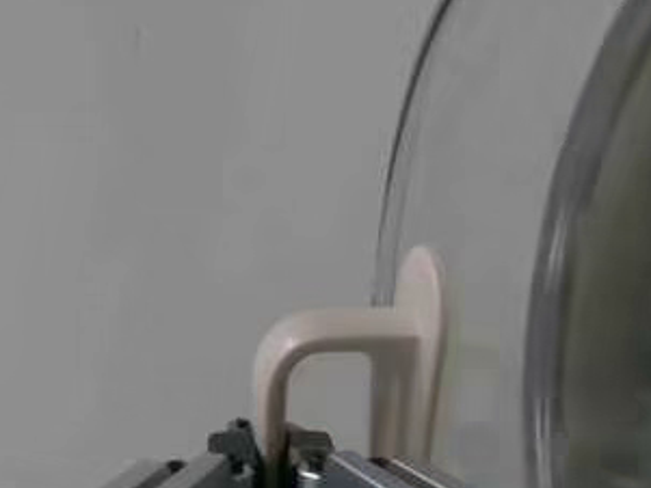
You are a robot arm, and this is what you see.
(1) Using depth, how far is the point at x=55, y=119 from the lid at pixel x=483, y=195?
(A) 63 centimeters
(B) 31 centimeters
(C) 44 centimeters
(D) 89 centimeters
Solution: B
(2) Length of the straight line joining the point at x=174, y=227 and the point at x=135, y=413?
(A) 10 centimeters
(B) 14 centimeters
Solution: B
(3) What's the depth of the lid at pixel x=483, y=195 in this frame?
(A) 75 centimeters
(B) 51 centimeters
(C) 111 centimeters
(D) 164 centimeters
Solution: B
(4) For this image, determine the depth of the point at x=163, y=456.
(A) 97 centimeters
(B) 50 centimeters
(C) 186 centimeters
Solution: B
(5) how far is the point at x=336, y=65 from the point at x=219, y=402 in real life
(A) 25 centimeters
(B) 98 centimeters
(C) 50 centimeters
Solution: A
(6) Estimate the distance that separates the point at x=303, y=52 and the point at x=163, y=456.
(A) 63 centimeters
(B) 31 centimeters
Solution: B
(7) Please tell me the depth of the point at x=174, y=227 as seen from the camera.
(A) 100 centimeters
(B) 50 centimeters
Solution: B
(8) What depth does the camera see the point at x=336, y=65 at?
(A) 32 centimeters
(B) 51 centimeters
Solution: B
